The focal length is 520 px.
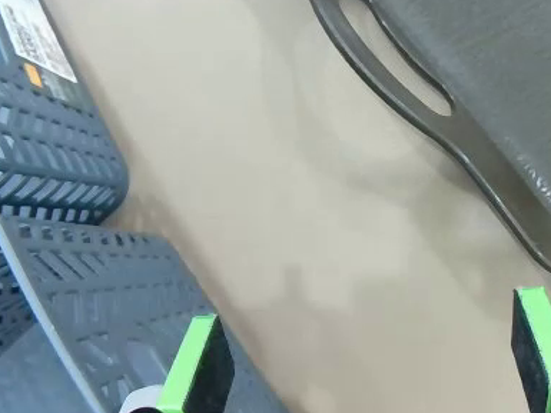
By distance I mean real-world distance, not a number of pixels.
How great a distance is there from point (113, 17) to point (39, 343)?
0.684 feet

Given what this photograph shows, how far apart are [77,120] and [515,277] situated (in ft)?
0.769

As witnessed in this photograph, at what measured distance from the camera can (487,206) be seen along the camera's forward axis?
0.749 ft

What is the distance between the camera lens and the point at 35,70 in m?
0.244

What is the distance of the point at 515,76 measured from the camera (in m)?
0.221

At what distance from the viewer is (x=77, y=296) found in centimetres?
17.2

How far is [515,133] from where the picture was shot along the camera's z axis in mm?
221

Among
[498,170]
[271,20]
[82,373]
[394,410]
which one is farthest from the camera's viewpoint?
[271,20]

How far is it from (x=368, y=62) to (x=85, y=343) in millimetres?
155

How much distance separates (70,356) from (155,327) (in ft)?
0.196

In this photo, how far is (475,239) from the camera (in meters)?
0.230

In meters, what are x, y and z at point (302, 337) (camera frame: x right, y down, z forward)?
(0.013, 0.066, 0.254)

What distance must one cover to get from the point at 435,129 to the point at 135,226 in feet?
0.558

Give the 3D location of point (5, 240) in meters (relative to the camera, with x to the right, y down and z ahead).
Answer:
(-0.089, 0.012, 0.154)

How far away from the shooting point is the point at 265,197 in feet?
0.859

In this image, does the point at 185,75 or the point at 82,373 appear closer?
the point at 82,373

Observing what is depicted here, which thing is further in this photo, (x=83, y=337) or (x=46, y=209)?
(x=46, y=209)

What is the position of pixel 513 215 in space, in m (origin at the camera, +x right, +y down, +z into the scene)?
(0.097, 0.005, 0.198)

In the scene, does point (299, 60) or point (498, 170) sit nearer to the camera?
point (498, 170)

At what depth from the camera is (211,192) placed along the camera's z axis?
0.271 m

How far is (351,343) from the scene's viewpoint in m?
0.246

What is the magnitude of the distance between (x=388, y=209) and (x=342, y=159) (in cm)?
3.3

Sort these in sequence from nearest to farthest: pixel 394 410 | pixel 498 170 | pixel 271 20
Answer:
pixel 498 170 → pixel 394 410 → pixel 271 20
